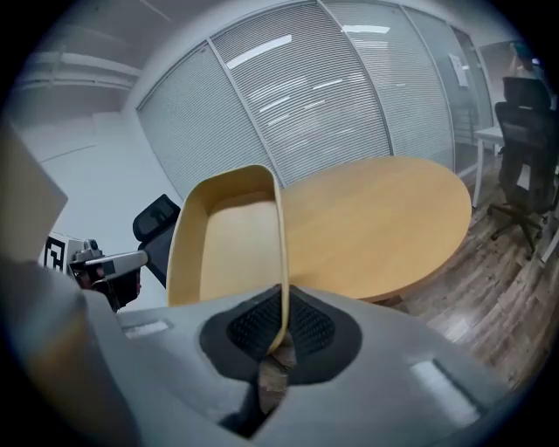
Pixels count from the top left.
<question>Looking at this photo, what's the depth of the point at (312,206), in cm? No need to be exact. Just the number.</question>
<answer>58</answer>
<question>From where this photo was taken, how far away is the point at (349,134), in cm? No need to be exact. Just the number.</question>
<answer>103</answer>
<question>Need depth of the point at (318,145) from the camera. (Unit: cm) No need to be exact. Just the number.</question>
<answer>111</answer>
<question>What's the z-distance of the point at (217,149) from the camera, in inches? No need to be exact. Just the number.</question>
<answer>45</answer>
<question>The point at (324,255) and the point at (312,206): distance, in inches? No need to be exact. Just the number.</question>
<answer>12</answer>
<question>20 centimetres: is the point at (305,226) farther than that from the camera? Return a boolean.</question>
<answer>True</answer>
